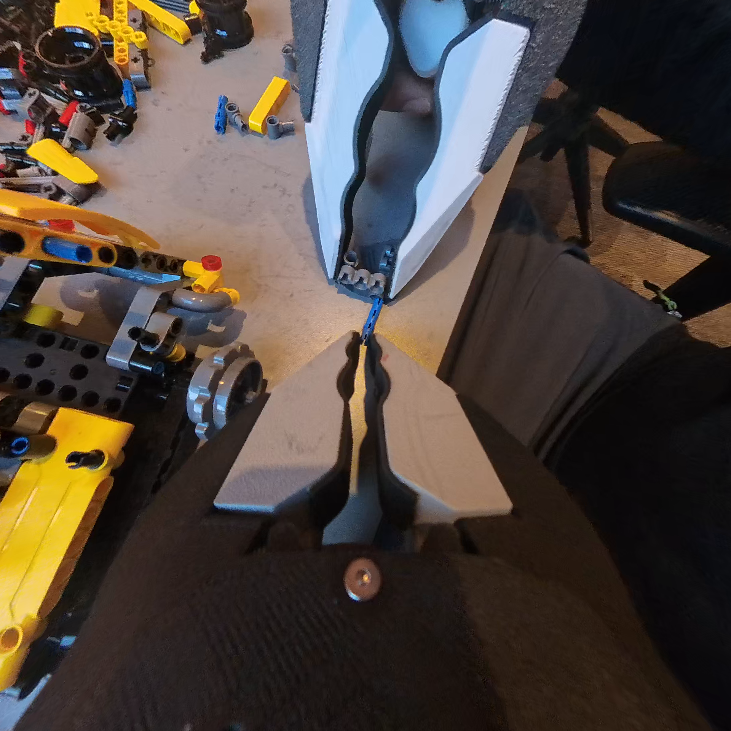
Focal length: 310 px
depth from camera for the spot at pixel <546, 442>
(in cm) 23.3
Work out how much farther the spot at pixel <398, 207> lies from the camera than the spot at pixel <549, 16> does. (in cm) 8.0
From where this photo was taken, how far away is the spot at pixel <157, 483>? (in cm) 11.3
